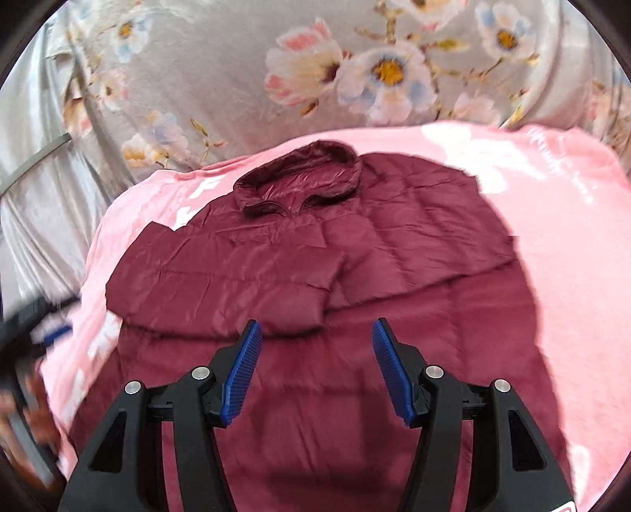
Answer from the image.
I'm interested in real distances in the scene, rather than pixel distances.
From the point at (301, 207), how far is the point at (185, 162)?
50.6 cm
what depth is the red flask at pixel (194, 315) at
I'd need a view that shows the red flask, and this one doesn't.
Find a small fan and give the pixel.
There isn't a small fan in this view.
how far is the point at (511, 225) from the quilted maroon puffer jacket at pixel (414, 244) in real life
14.6 cm
